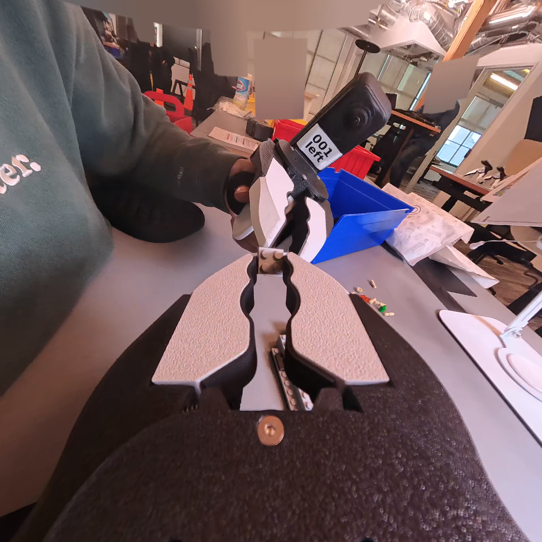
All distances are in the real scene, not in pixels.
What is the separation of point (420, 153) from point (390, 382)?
400.7 centimetres

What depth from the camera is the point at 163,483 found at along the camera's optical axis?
42 millimetres

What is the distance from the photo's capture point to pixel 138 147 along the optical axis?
12.77 inches

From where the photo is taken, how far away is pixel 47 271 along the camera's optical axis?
17.2 cm

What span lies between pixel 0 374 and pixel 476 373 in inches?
18.78

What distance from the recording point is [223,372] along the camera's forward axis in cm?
6.6

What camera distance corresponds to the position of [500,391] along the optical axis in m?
0.283

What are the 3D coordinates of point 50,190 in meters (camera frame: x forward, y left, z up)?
(0.173, 0.168, 0.061)

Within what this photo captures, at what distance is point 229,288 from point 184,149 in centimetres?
32.0

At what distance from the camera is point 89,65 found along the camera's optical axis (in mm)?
241

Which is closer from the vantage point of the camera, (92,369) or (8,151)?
(8,151)

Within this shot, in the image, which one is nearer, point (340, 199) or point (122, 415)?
point (122, 415)

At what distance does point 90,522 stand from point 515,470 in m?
0.347

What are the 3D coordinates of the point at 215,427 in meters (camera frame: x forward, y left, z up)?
(0.050, 0.012, -0.034)

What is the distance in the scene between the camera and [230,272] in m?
0.108

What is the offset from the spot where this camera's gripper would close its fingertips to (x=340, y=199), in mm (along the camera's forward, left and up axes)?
(460, -185, 181)

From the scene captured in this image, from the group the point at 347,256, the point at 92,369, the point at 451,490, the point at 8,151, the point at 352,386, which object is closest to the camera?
the point at 451,490

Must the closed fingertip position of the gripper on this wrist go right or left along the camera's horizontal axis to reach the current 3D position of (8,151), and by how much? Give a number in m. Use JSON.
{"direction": "left", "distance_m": 0.167}

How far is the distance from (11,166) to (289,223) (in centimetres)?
19.5

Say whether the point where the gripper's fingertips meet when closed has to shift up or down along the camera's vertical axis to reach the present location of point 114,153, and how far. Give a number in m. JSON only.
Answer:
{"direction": "up", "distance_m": 0.150}

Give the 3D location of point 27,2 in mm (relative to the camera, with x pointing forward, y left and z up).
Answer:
(162, 173, 191)

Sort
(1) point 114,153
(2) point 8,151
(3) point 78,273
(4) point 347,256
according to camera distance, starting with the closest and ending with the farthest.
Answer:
1. (2) point 8,151
2. (3) point 78,273
3. (1) point 114,153
4. (4) point 347,256

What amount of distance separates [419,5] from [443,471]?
6.060m

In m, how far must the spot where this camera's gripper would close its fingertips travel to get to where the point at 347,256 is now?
0.339

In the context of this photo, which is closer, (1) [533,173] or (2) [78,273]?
(2) [78,273]

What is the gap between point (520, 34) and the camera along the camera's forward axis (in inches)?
129.47

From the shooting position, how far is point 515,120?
3.642 metres
